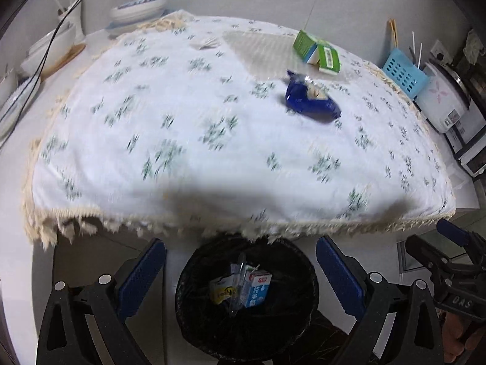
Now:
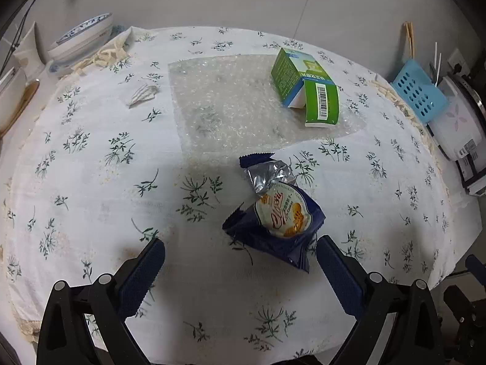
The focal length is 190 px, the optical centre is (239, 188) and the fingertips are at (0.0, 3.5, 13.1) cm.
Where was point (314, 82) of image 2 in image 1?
[323, 46]
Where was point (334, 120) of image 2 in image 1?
[337, 69]
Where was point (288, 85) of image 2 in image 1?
[306, 49]
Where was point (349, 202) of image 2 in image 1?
[355, 112]
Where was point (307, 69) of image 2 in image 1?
[318, 41]
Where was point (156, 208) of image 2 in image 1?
[234, 89]
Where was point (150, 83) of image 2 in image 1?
[213, 38]
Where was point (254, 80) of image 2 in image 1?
[283, 47]
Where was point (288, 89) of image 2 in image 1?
[306, 51]
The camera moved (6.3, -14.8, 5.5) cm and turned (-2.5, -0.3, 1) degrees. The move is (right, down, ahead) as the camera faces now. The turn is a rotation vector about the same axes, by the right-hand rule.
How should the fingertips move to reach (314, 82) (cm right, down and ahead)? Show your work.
In image 1: (323, 46)
Lens distortion: too large to triangulate
Depth by eye ~ 17.0 cm
Right of the camera ~ 8.1 cm
Down from the camera ~ -11.6 cm
From the fingertips = (right, down, depth) - fingertips = (8.1, -11.6, 17.0) - (0.0, 3.5, 13.1) = (8.1, -15.1, 3.9) cm
Would the fingertips close on that exact spot? no
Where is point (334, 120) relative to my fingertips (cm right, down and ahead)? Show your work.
In image 1: (337, 69)
Lens distortion: too large to triangulate
Depth by eye ~ 18.9 cm
Right of the camera ~ 10.9 cm
Down from the camera ~ -7.9 cm
From the fingertips = (right, down, depth) - fingertips = (10.9, -7.9, 18.9) - (0.0, 3.5, 13.1) = (10.9, -11.4, 5.8) cm
Would the fingertips close on that exact spot? no
